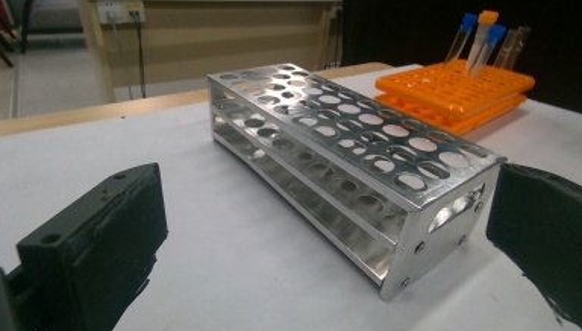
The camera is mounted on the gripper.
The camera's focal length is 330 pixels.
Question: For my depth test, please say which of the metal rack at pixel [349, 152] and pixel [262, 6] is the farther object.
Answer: My answer is pixel [262, 6].

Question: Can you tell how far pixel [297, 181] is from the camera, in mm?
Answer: That's 275 millimeters.

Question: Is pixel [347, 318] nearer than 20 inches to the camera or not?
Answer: yes

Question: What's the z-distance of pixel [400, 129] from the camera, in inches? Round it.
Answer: 9 inches.

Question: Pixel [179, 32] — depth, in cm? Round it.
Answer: I'd say 149 centimeters.

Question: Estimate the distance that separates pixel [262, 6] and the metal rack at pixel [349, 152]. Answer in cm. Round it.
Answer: roughly 166 centimeters

